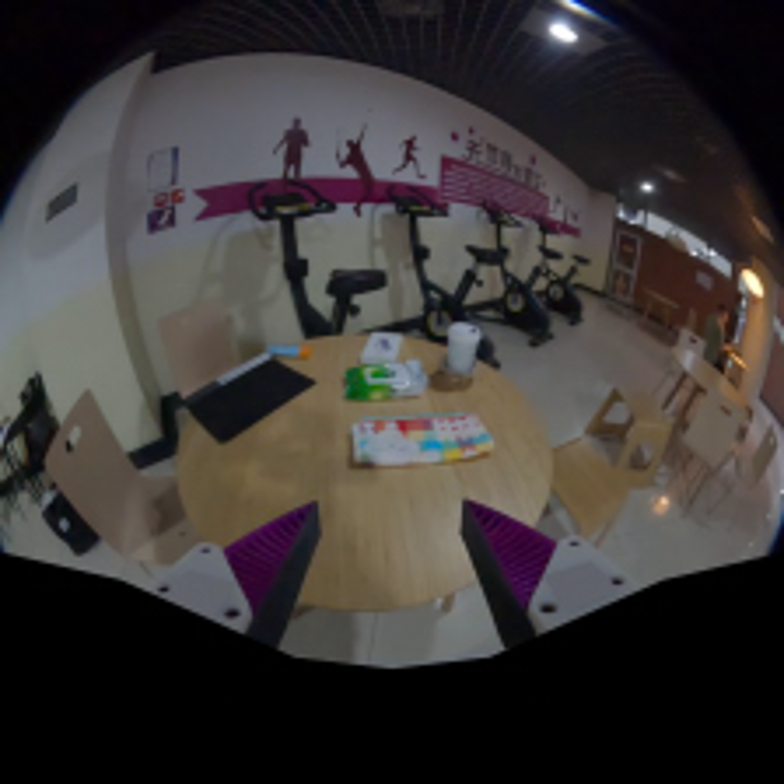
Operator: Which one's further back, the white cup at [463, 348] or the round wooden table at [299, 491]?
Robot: the white cup
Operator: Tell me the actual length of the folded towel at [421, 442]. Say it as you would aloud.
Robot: twelve inches
